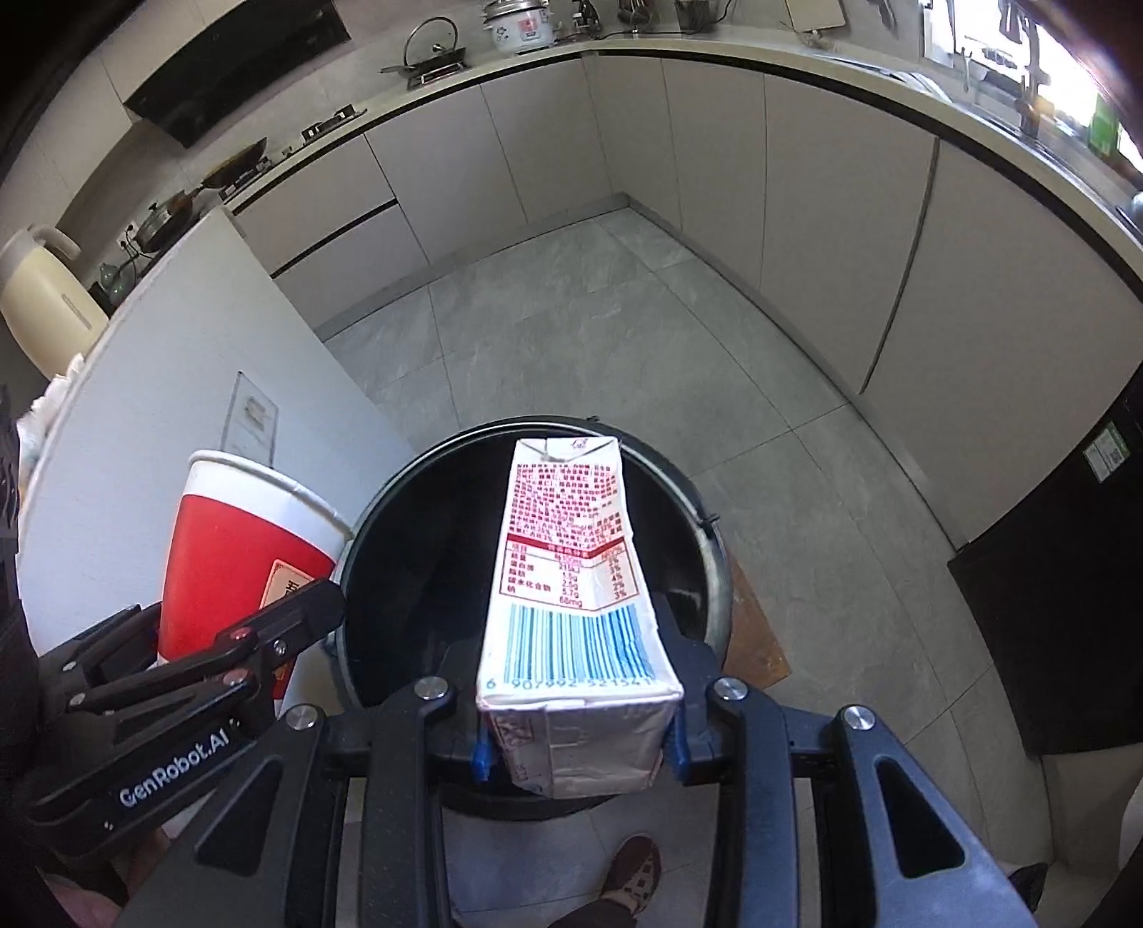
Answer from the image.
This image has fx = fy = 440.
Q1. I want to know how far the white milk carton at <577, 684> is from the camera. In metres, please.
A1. 0.075 metres or so.

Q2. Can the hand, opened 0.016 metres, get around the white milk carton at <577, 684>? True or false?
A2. false

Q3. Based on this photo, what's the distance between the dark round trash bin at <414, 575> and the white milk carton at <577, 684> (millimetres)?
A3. I get 265 millimetres.

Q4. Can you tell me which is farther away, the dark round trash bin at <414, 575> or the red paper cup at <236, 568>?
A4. The dark round trash bin is the more distant one.

